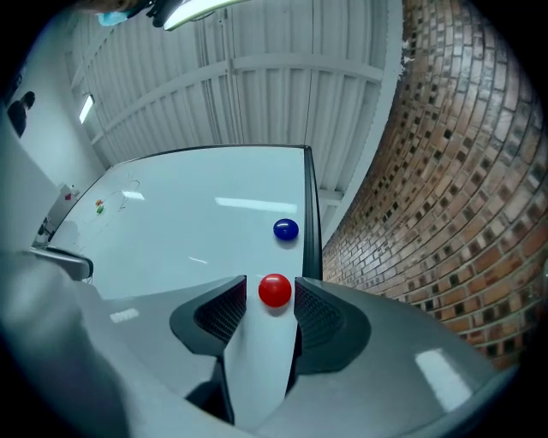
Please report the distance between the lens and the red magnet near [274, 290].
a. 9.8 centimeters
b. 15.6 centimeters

a.

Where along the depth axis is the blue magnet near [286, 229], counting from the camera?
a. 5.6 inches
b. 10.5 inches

a.

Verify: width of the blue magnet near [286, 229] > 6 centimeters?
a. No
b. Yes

a.

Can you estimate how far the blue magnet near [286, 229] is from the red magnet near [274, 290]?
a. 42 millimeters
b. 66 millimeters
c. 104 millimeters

b.

